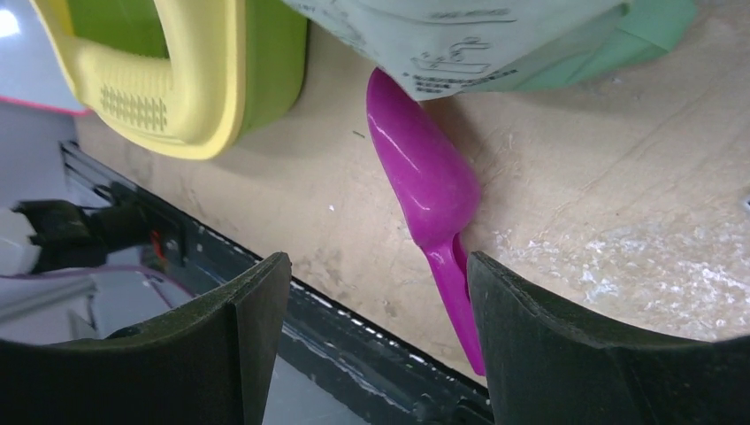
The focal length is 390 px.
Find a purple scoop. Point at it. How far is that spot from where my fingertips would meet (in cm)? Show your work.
Where the fingertips would meet: at (377, 258), depth ~ 15.0 cm
Purple scoop: at (424, 186), depth ~ 23.0 cm
Forward = object depth - fingertip depth = 23.0 - 15.0 = 8.0 cm
Right of the fingertips ~ 2.7 cm
Down from the fingertips ~ -3.5 cm
Distance = sqrt(forward**2 + right**2 + down**2) = sqrt(8.0**2 + 2.7**2 + (-3.5)**2) = 9.1 cm
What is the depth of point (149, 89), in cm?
30.9
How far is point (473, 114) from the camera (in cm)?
25.8
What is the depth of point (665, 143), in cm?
20.3
